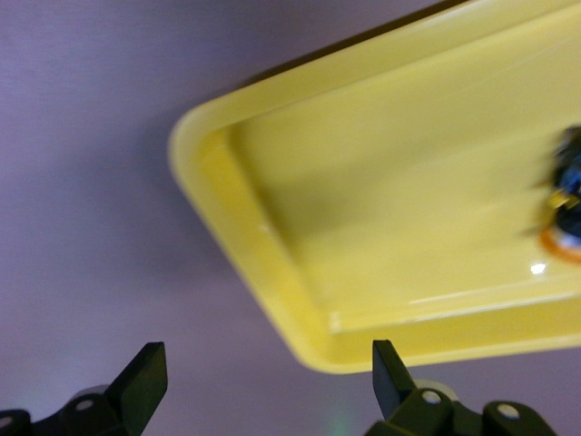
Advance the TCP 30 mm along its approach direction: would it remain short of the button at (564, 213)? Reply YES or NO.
YES

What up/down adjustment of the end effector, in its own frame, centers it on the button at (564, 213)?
up by 58 mm

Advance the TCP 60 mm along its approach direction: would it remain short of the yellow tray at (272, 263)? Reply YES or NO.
YES

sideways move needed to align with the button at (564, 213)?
right by 172 mm

